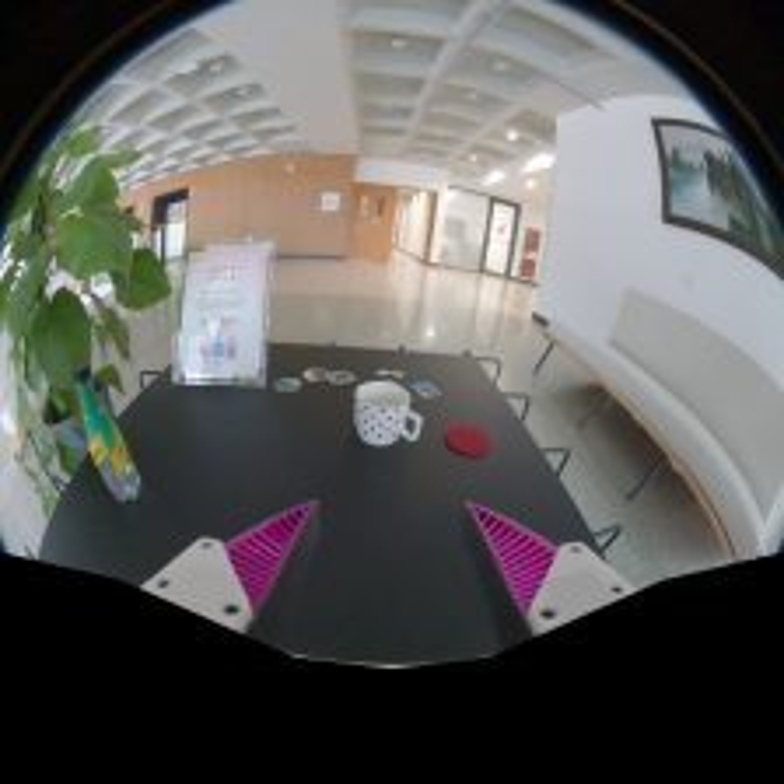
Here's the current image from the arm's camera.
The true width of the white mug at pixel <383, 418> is 0.10 metres.
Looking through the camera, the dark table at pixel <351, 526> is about 0.37 metres away.
